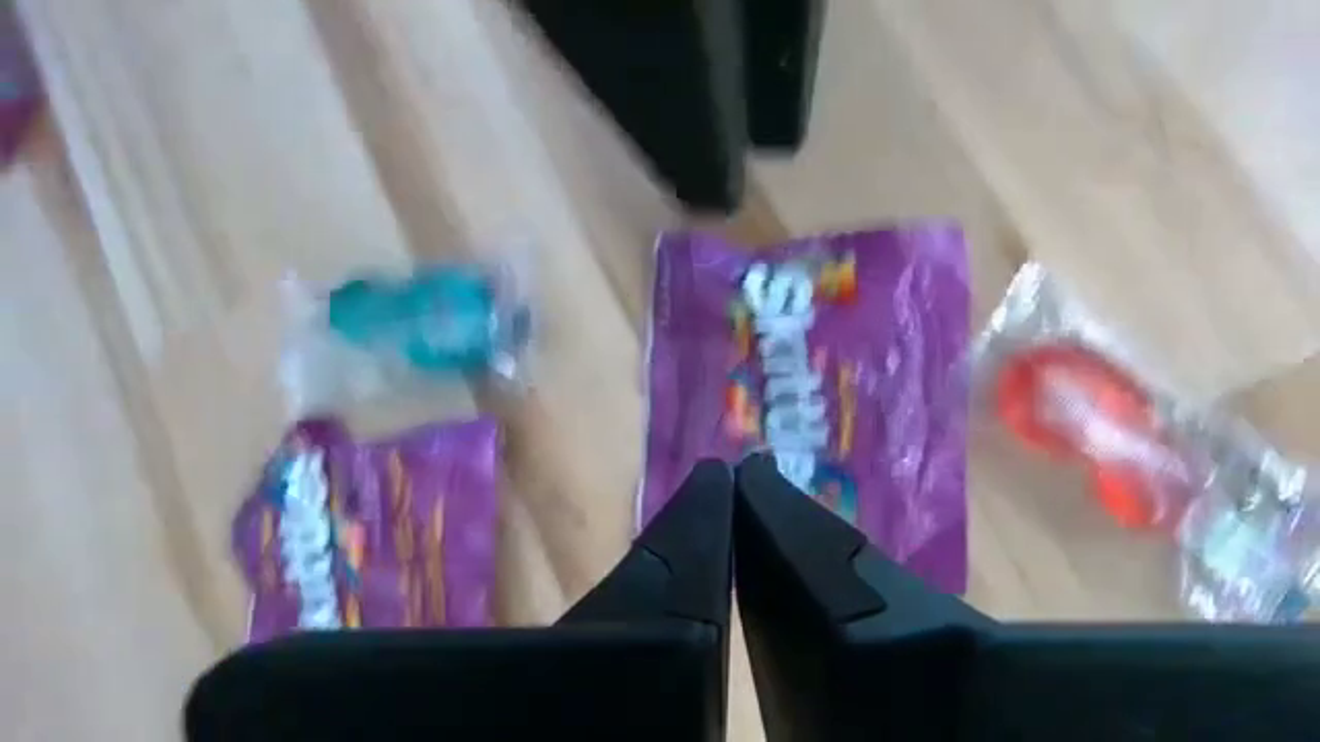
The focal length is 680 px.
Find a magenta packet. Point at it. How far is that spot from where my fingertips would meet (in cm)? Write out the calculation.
Where the fingertips would meet: pixel (733, 487), depth ~ 10.9 cm
Magenta packet: pixel (805, 367), depth ~ 15.2 cm
Ahead = object depth - fingertip depth = 15.2 - 10.9 = 4.3 cm
Right of the fingertips ~ 2.0 cm
Down from the fingertips ~ -2.0 cm
Straight-line distance = sqrt(ahead**2 + right**2 + down**2) = sqrt(4.3**2 + 2.0**2 + (-2.0)**2) = 5.1 cm
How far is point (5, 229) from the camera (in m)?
0.206
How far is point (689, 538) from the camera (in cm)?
7.5
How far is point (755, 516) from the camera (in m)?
0.083
